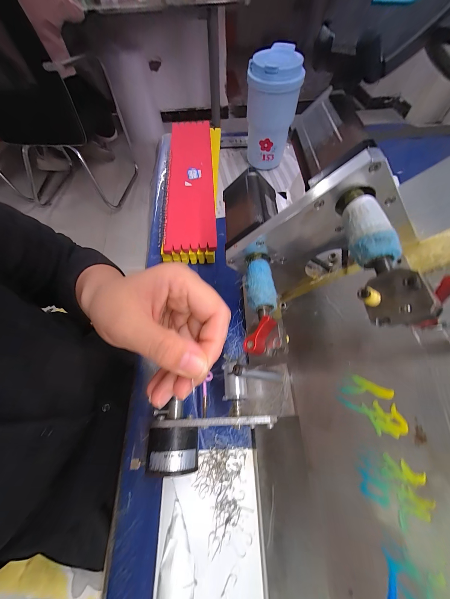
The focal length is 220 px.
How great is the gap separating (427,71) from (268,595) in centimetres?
43.6

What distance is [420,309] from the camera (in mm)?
95

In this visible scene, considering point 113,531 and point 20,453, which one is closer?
point 20,453

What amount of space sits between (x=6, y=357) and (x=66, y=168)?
184.8 centimetres

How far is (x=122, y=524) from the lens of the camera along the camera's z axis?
0.705 feet

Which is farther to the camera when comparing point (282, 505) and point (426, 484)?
point (282, 505)

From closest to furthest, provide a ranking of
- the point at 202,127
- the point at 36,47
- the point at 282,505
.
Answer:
the point at 282,505 < the point at 202,127 < the point at 36,47

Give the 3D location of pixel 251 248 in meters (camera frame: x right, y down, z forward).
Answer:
(0.021, -0.040, 0.175)

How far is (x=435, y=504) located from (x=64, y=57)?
1.707 m

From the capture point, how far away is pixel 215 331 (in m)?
0.141

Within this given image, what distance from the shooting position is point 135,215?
1.626 meters

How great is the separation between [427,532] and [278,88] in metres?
0.483

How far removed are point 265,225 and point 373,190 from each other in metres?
0.067

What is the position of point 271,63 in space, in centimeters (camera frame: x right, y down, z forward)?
(6.4, -32.4, 30.6)

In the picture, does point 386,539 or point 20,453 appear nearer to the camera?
point 386,539

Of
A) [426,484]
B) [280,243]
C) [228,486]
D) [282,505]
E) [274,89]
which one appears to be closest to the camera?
[426,484]

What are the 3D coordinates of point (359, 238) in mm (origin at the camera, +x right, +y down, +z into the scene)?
(72, -33, 120)

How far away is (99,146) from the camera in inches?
52.54

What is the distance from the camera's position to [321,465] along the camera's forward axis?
15.0 cm

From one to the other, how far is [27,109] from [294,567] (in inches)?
61.08

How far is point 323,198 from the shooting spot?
136mm

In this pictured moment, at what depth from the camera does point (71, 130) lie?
0.985m

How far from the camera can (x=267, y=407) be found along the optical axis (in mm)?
194
